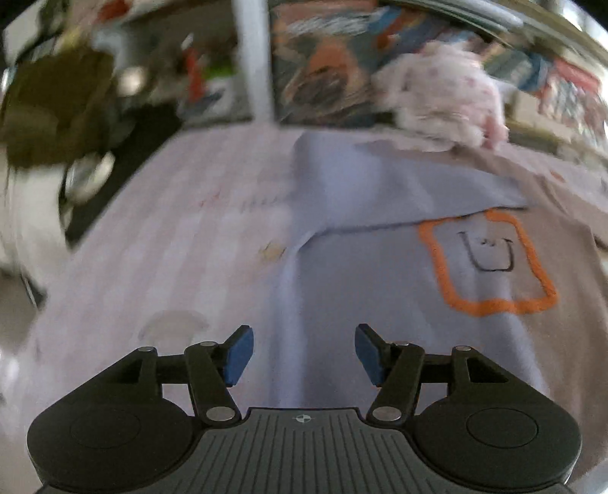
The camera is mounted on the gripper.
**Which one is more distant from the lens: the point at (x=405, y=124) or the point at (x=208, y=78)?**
The point at (x=208, y=78)

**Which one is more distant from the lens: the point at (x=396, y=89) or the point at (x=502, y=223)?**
The point at (x=396, y=89)

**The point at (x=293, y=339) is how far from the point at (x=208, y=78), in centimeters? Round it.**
55cm

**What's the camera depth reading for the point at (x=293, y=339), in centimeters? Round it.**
20cm

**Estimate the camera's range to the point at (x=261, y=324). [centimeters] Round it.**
21cm

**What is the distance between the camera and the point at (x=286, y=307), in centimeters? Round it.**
22cm

